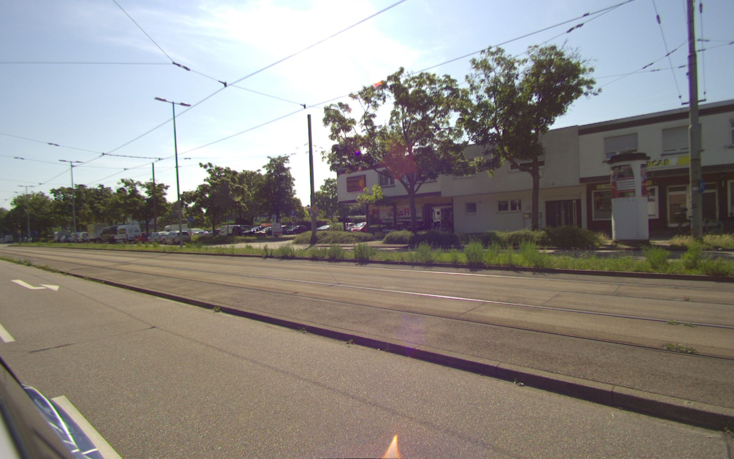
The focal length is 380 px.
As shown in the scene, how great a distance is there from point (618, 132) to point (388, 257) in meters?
18.8

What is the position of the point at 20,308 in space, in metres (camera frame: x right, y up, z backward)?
(-7.40, -1.68, -8.29)

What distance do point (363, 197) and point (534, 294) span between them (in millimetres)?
25913

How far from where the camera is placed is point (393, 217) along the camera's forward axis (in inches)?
1526

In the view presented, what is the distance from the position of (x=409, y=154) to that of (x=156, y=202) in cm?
4447

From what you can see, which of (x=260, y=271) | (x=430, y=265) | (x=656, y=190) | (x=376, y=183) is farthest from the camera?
(x=376, y=183)

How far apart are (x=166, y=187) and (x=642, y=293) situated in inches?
2533

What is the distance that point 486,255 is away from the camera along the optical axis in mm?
11383

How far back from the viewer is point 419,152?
26188 millimetres

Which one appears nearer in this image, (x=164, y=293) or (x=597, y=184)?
(x=164, y=293)

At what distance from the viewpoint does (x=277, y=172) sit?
45.0 meters

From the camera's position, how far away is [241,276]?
12.3 metres

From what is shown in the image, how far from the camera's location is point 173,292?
31.1ft

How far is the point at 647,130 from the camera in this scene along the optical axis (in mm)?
22312

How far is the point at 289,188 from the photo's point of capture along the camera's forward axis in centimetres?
4646

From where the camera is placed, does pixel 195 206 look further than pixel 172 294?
Yes

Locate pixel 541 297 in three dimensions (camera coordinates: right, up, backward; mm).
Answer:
(3307, -1239, -6998)

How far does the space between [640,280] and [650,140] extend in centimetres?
1865

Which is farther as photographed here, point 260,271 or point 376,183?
point 376,183

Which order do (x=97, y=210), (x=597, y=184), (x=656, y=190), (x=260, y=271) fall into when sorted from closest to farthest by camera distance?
(x=260, y=271), (x=656, y=190), (x=597, y=184), (x=97, y=210)

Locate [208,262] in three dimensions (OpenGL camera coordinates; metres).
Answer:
(-7.30, -1.58, -18.29)

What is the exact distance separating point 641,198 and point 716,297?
1279 cm

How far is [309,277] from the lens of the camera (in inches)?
442
